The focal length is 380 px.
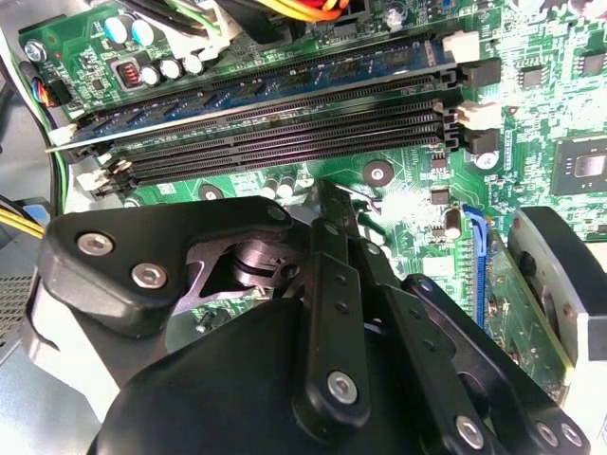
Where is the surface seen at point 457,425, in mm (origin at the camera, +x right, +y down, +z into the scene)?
(27, 35, 65)

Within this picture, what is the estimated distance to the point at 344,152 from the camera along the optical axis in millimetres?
141

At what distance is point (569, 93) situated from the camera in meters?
0.12

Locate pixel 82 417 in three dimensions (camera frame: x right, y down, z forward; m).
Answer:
(-0.097, 0.085, 0.163)

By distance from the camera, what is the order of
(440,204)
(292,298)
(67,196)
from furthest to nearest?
(67,196) → (440,204) → (292,298)

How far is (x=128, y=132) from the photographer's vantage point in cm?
11.9

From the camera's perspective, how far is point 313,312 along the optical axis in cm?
7.9

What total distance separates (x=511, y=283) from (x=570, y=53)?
0.07 m

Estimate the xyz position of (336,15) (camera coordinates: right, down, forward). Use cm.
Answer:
(0.8, -5.2, 9.3)

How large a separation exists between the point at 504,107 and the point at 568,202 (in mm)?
47

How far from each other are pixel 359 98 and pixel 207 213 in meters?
0.07

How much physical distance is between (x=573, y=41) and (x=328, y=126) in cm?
7.7

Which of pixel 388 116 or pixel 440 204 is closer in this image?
pixel 388 116

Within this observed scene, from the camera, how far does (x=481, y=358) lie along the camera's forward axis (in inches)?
3.63

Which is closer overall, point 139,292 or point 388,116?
point 139,292

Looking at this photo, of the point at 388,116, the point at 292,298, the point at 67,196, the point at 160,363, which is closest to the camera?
the point at 160,363

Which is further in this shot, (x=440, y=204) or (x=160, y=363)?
(x=440, y=204)

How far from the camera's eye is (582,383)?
0.09 m

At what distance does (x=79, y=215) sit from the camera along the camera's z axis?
75 millimetres

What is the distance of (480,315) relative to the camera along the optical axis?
17.3 centimetres

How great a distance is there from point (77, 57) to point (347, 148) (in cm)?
11.0

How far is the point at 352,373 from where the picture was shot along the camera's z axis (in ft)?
0.23
